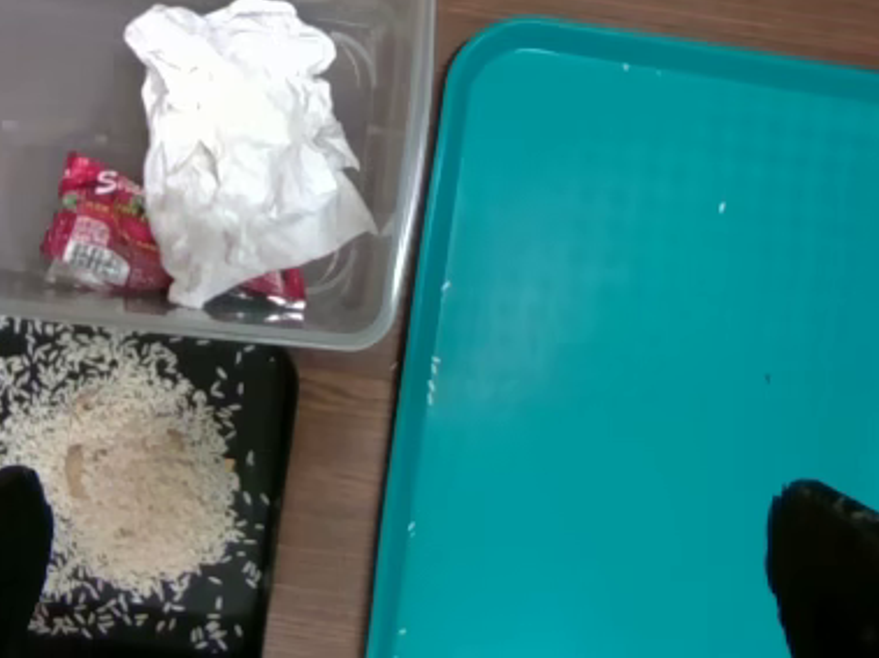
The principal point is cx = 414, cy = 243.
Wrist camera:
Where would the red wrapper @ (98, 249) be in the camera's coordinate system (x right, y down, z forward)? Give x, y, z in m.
-0.158, 0.003, 0.377
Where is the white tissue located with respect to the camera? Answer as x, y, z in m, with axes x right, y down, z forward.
-0.077, -0.017, 0.377
